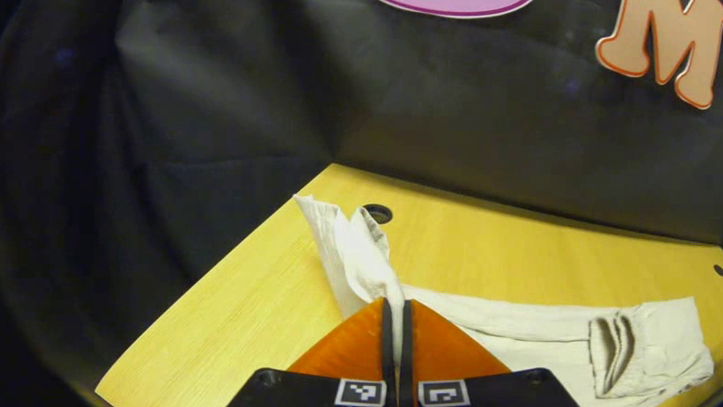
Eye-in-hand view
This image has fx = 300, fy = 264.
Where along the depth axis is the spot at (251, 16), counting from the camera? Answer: 0.399 meters
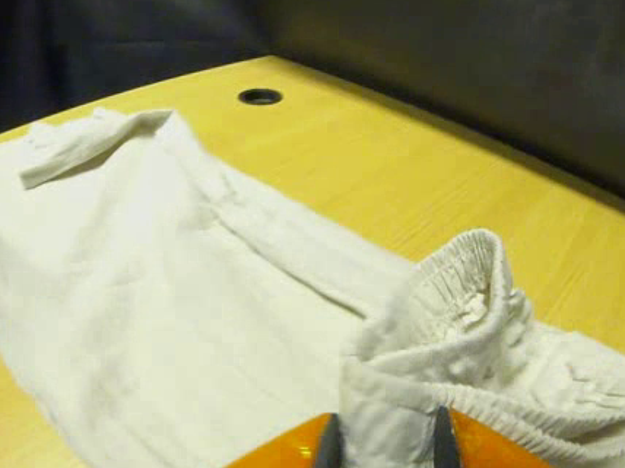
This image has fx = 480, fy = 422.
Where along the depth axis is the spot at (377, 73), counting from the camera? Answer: 0.529 meters
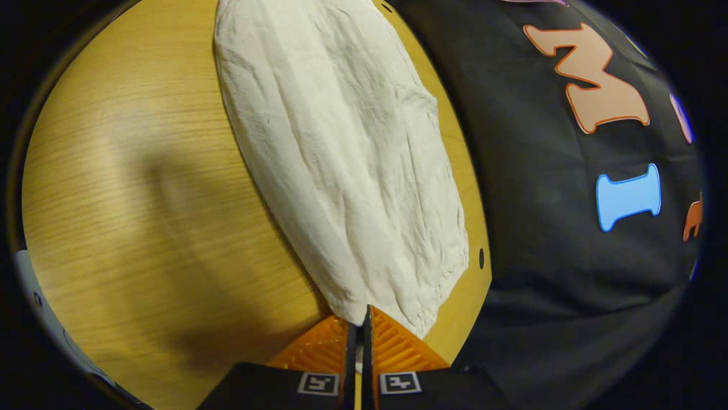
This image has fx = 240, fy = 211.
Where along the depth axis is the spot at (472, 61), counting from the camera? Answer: 0.433 meters
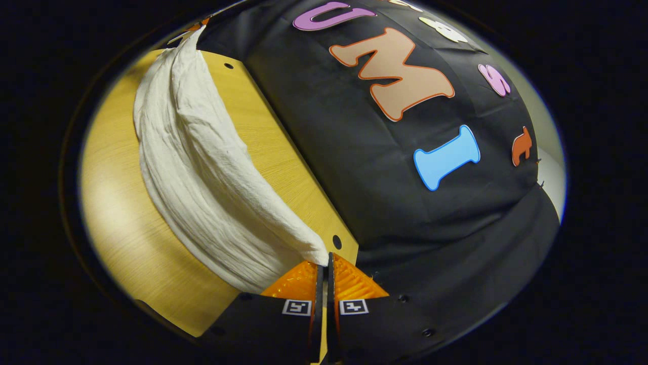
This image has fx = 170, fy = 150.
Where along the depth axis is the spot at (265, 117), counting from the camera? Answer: 0.437 meters
